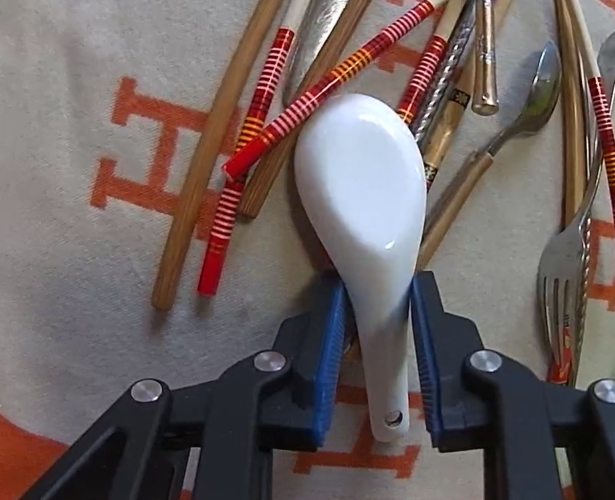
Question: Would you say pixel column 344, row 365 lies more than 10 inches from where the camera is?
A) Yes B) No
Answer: B)

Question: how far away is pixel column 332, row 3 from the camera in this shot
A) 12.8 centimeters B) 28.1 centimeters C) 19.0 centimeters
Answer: A)

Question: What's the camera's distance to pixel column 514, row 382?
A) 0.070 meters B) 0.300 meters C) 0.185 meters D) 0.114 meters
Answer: A)

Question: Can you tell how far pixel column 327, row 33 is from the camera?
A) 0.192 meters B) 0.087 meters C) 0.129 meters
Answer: C)

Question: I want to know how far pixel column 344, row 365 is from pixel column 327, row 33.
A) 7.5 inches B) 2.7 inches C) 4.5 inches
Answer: C)

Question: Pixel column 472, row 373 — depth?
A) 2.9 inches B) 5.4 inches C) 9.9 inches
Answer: A)

